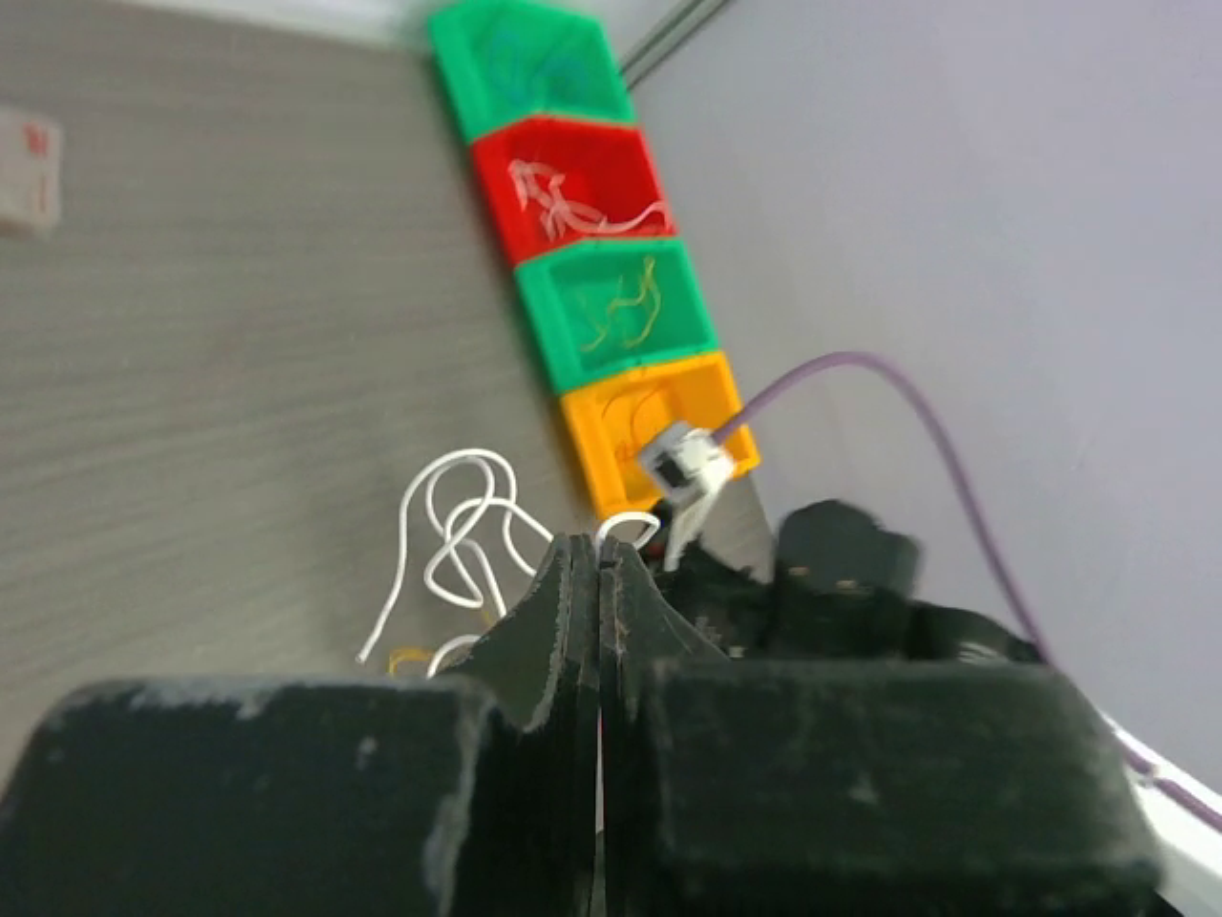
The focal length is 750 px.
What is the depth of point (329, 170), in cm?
59.5
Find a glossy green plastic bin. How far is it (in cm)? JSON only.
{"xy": [516, 58], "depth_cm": 76.0}
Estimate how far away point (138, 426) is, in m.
0.46
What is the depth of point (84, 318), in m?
0.45
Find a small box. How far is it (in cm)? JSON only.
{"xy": [31, 142], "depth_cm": 43.6}
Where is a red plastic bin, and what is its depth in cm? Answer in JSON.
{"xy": [562, 180], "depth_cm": 74.1}
